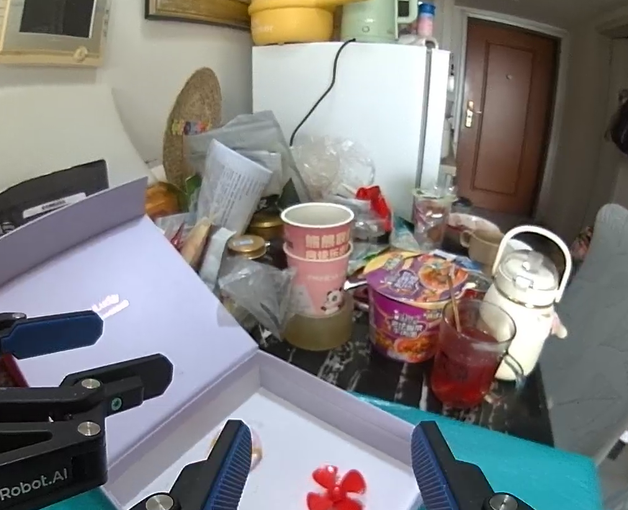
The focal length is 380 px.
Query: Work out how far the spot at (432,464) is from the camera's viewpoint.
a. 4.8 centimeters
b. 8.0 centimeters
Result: b
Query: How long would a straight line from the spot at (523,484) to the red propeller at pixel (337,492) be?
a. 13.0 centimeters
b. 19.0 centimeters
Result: b
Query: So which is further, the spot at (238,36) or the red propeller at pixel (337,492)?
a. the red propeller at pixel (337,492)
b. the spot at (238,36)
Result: b
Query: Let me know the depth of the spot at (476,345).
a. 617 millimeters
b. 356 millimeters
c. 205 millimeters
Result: b
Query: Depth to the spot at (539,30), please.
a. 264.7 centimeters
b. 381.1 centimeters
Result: a
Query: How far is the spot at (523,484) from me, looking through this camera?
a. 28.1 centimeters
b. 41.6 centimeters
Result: a
